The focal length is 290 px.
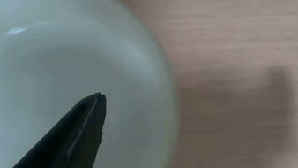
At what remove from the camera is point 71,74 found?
179 millimetres

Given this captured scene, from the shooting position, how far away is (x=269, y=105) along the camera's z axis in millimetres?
147

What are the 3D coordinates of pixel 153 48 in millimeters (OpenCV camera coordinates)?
(3, -20, 172)

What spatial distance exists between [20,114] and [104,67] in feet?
0.174

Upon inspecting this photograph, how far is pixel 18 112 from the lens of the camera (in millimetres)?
175

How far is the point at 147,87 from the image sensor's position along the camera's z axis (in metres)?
0.166

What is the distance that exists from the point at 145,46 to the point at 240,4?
6.4 centimetres

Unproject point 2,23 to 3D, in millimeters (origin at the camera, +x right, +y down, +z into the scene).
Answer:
(-85, -35, 190)

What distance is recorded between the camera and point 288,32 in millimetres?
163

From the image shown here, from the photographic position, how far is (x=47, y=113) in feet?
0.562

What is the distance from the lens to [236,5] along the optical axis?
17.7 centimetres

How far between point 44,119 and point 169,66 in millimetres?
75

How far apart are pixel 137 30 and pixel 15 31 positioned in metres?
0.075

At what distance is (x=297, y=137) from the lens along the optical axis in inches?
5.42

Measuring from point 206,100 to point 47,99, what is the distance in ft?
0.294

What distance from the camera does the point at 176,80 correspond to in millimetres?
164

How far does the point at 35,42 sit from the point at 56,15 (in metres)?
0.022

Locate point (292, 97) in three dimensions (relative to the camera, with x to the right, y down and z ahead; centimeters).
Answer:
(7.7, 0.7, 14.6)
